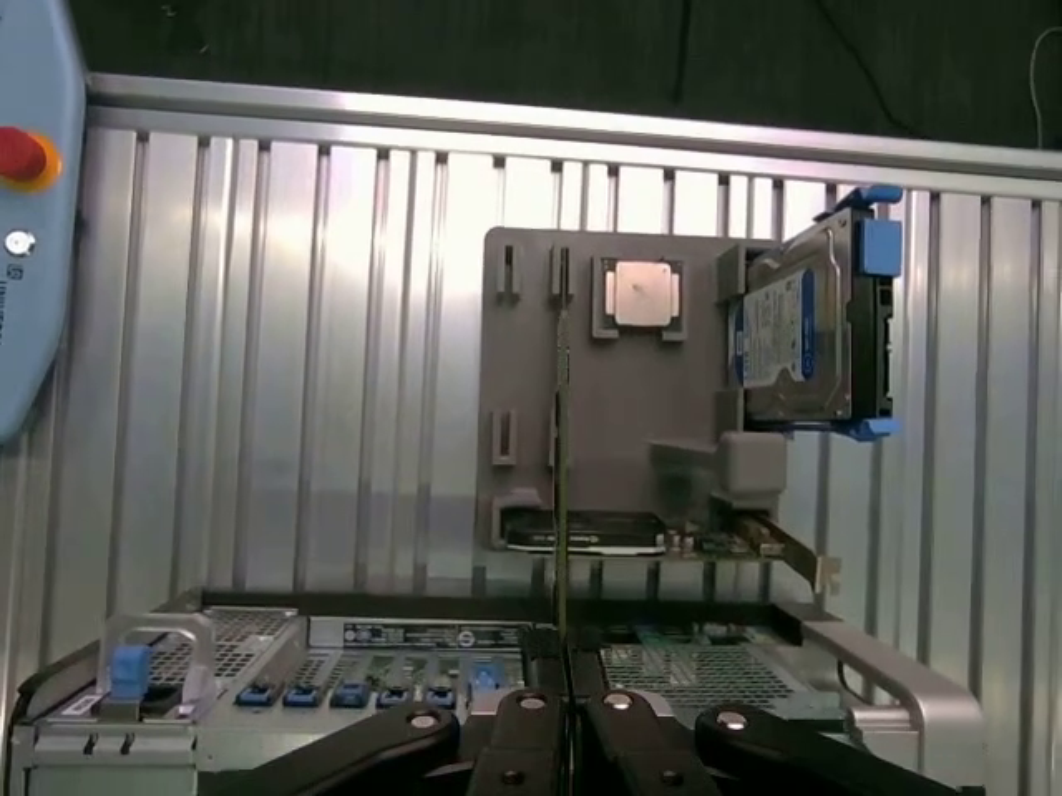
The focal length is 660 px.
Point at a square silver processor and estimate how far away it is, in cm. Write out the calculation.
Position in the image: (643, 291)
Edge pixels: (606, 294), (679, 294)
Size in pixels = 679 - 606 = 73 px
Physical size ≈ 4.9 cm
Distance from the camera = focal length × physical size / size in pixels = 660 × 4.9 / 73 = 44.3 cm
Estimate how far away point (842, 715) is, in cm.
29.8
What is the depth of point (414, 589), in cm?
43.2
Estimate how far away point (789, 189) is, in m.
0.464
